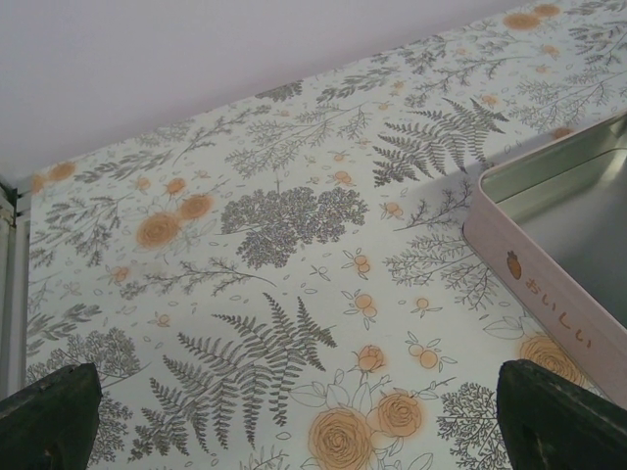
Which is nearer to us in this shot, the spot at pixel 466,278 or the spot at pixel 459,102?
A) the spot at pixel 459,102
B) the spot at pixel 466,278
B)
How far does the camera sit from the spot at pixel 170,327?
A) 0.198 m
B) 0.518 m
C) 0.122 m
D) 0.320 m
D)
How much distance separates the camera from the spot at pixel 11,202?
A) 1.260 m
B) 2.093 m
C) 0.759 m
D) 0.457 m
D)
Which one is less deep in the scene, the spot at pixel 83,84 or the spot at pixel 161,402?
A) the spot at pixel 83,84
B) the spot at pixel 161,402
B)
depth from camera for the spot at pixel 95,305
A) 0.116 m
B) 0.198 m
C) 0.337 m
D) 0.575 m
C)
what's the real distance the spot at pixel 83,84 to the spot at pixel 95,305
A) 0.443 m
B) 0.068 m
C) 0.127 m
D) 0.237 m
D)
